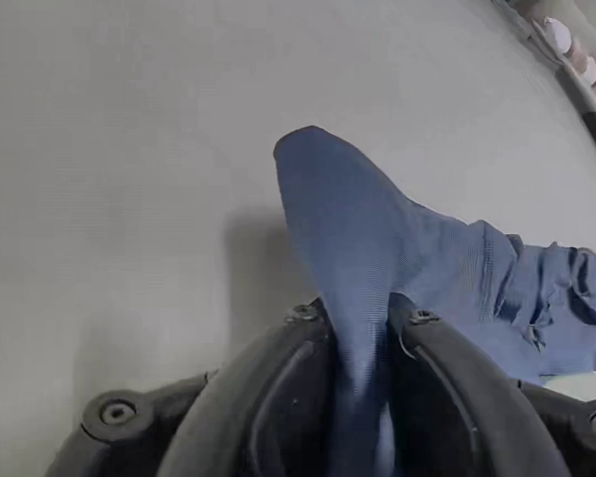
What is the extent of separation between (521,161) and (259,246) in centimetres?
37.5

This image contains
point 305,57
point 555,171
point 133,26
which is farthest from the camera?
point 555,171

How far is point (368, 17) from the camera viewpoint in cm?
30.5

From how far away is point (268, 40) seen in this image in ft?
0.735

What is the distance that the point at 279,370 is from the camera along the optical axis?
0.244 feet

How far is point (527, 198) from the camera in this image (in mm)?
307

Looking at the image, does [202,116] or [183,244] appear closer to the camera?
[183,244]

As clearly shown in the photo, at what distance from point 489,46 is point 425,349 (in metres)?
0.701

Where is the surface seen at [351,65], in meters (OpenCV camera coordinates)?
(0.045, -0.159, 0.255)

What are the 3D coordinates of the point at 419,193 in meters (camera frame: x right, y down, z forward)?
(0.095, -0.034, 0.232)

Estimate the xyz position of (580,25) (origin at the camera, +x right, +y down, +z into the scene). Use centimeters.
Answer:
(265.9, -195.0, 158.5)

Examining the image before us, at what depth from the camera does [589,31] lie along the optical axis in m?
1.606

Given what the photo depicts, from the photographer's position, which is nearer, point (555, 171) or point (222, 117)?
point (222, 117)

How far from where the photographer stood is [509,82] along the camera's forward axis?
17.58 inches

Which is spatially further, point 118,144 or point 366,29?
point 366,29

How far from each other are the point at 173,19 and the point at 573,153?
2.521ft

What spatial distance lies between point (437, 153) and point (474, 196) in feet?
0.183

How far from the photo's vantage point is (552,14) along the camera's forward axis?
5.253ft

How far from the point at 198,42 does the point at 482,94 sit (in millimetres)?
385

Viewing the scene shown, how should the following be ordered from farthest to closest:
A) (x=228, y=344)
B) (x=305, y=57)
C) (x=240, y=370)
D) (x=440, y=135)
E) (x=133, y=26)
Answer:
1. (x=440, y=135)
2. (x=305, y=57)
3. (x=133, y=26)
4. (x=228, y=344)
5. (x=240, y=370)

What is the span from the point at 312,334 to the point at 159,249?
3.90 inches

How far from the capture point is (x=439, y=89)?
1.010ft

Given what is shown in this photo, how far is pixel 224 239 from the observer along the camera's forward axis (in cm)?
16.5
